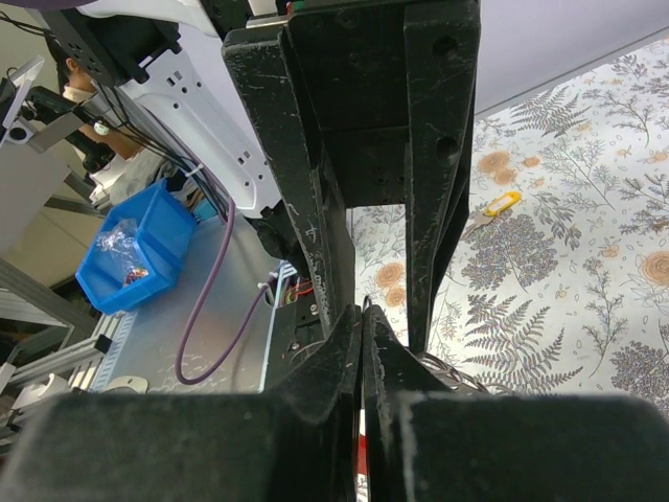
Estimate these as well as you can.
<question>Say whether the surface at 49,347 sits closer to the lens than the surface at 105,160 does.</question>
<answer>no</answer>
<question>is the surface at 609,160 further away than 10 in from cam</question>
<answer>yes</answer>
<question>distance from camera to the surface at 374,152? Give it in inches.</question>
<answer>7.4 in</answer>
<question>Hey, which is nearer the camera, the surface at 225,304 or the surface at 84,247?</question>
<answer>the surface at 225,304</answer>
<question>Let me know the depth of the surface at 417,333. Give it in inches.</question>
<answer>6.6 in</answer>
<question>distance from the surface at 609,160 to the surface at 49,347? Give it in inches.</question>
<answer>107.5 in</answer>
